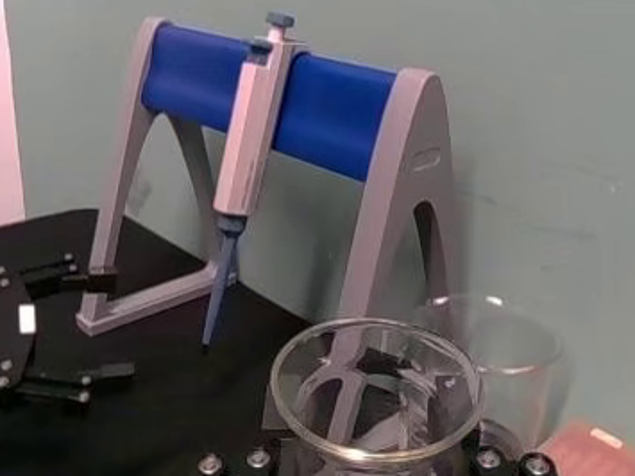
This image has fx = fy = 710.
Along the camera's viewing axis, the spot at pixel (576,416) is 0.489 meters out.
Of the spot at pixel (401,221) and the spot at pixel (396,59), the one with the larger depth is the spot at pixel (396,59).
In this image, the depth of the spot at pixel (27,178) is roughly 1.114 meters.
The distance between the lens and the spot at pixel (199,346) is 0.631 meters.
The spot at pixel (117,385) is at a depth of 0.414 meters.
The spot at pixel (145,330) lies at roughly 0.650 meters from the camera.
